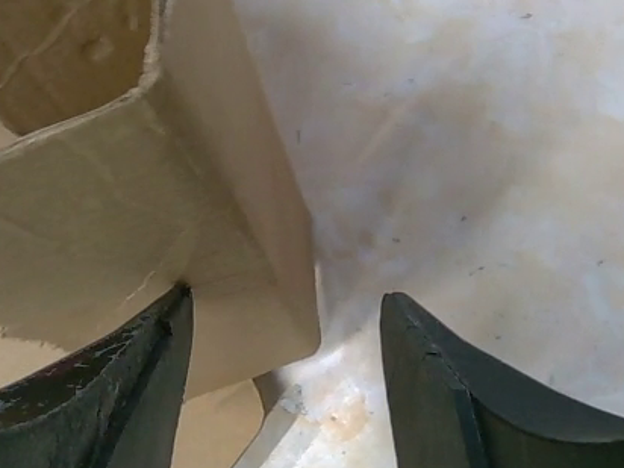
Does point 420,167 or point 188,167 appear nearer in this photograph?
point 188,167

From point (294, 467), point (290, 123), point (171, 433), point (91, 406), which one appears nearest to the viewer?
point (91, 406)

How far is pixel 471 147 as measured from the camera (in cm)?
24.9

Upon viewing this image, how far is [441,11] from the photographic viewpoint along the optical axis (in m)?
0.26

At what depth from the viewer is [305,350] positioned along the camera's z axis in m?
0.22

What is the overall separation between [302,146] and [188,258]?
14.6cm

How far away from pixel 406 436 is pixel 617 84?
0.18m

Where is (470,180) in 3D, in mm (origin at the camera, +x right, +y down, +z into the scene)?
(65, -22, 246)

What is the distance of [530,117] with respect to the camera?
0.797 feet

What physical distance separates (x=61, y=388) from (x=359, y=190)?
0.625 feet

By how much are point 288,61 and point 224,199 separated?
0.18 meters

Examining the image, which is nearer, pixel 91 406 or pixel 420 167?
pixel 91 406

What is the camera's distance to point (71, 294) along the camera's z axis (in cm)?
14.2

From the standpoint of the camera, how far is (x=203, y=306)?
0.535 ft

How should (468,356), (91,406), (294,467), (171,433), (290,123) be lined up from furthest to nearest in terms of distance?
(290,123)
(294,467)
(171,433)
(468,356)
(91,406)

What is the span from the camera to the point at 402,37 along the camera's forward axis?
267 millimetres

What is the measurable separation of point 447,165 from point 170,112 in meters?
0.17

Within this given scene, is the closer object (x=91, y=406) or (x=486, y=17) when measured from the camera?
(x=91, y=406)

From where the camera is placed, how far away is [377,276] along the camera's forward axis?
9.89 inches

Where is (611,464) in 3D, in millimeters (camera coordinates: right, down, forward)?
(23, 18, 47)

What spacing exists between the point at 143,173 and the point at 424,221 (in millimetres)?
164

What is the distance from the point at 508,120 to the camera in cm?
24.6

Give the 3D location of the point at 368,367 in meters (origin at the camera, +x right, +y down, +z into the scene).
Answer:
(0.023, 0.055, 0.246)
